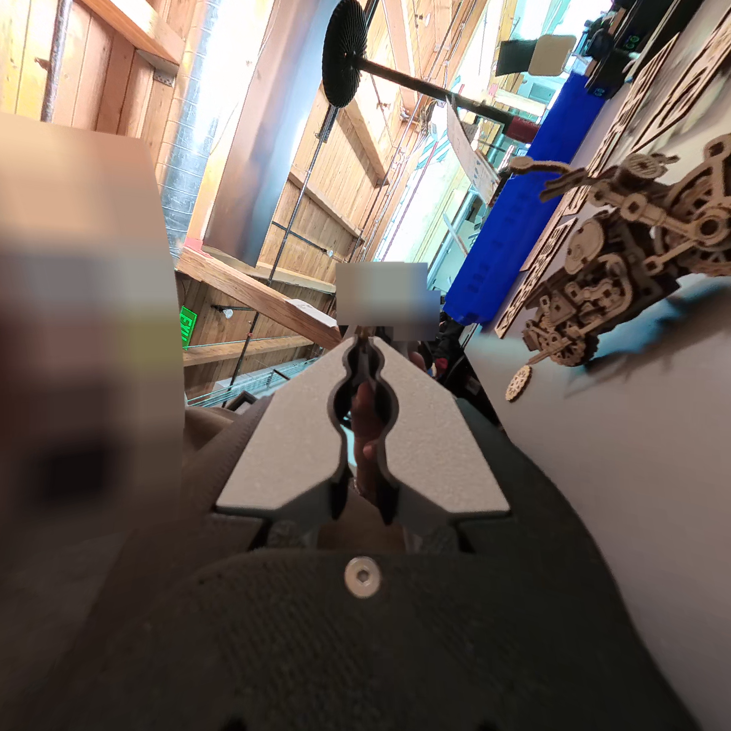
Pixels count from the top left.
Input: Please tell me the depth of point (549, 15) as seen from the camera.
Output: 4354 millimeters
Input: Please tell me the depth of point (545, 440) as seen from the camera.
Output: 174 millimeters
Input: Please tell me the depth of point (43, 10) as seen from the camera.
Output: 1630 millimeters
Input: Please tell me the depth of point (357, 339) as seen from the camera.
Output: 127 millimeters
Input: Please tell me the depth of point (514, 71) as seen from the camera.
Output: 2245 millimeters
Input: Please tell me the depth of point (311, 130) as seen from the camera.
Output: 3755 millimeters
